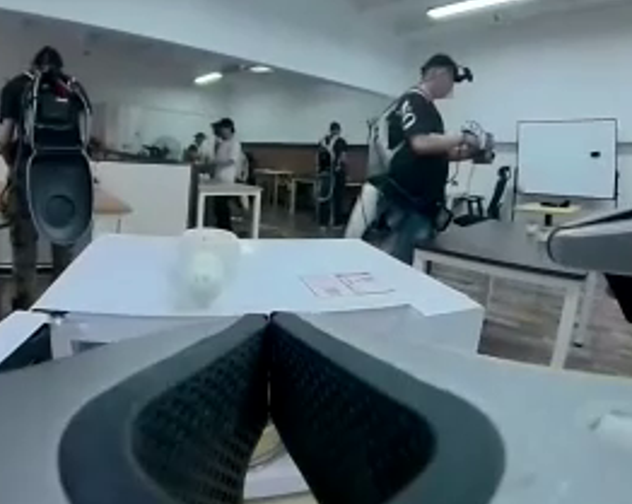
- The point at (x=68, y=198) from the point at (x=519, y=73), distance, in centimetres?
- 509 centimeters
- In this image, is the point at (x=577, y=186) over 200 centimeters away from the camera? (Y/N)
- Y
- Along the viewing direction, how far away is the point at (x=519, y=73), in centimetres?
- 411 centimeters
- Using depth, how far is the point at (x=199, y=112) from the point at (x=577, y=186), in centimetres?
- 534 centimeters
